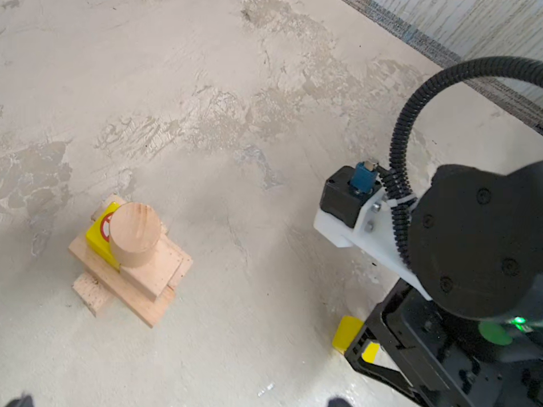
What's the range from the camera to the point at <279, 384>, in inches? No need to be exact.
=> About 14 inches
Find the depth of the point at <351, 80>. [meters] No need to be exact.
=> About 0.53 meters
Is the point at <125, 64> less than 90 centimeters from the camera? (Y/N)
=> Y
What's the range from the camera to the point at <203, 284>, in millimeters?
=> About 364 millimeters
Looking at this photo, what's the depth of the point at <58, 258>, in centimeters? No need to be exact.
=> About 32 centimeters
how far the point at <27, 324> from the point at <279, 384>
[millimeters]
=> About 220 millimeters
